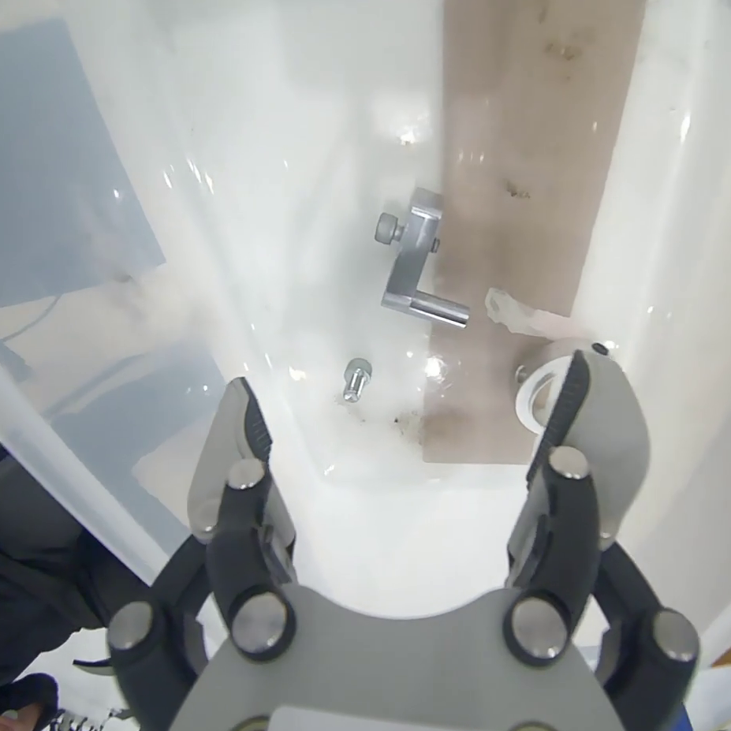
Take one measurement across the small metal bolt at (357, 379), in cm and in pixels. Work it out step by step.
Physical span ≈ 2.0 cm
Edge pixels: (356, 401), (359, 358)
Apparent span = sqrt((359 - 356)^2 + (401 - 358)^2) = 43 px
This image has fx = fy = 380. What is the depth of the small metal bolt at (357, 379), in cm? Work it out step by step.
Distance from the camera = focal length * physical span / apparent span = 380 * 2.0 / 43 = 17.7 cm
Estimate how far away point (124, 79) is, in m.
0.113
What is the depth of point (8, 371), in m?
0.068
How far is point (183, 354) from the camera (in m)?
0.173
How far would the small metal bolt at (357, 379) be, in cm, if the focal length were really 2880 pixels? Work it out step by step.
Distance from the camera = focal length * physical span / apparent span = 2880 * 2.0 / 43 = 134.0 cm
